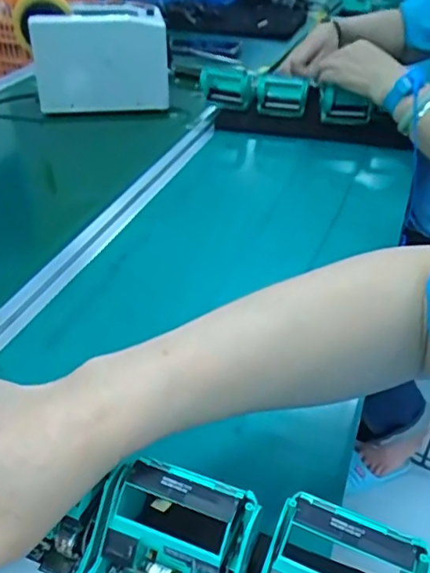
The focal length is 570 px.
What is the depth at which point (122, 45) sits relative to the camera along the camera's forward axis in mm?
952

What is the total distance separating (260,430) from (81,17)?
79.4cm

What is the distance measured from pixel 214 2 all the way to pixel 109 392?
164.6cm

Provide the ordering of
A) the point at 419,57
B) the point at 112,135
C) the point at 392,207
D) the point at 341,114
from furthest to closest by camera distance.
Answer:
1. the point at 419,57
2. the point at 112,135
3. the point at 341,114
4. the point at 392,207

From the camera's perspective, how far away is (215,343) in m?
0.307

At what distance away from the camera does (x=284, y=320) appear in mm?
324

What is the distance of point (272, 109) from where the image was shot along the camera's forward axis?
0.970 meters

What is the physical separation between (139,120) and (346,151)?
0.372m

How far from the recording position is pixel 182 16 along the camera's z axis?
59.34 inches

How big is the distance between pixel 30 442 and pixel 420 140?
698 millimetres

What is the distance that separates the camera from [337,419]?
1.355 feet

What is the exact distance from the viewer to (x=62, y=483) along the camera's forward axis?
26.3 centimetres

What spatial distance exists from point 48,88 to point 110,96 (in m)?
0.101

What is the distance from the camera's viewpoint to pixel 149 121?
101.6cm

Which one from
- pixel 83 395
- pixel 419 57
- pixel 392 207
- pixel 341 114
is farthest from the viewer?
pixel 419 57

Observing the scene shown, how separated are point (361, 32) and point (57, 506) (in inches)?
40.98

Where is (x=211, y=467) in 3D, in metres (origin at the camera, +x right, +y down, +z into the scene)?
(-0.003, 0.133, 0.412)

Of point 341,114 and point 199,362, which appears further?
point 341,114

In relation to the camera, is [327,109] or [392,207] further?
[327,109]

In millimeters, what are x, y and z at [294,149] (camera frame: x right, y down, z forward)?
(122, -209, 886)

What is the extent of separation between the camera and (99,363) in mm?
305

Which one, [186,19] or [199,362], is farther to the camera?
[186,19]

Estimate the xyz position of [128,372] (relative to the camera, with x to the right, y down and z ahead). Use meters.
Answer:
(-0.045, 0.045, 0.295)
